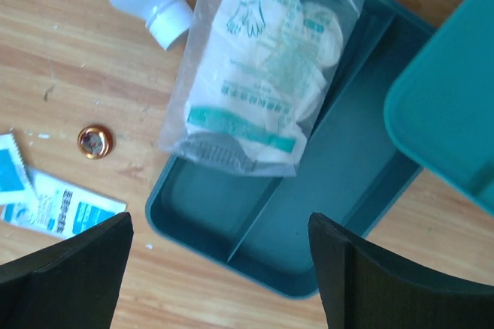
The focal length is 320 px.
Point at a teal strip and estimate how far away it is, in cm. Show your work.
Pixel: (218, 120)
Opposite edges: (190, 112), (295, 141)
Size in the image = √((295 − 190)² + (141 − 112)²) = 109 px
Real size ≈ 7.3 cm
Distance from the camera = focal length × real size / size in the image = 320 × 7.3 / 109 = 21.4 cm
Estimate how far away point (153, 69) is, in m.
0.235
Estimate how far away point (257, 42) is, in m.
0.189
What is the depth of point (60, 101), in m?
0.247
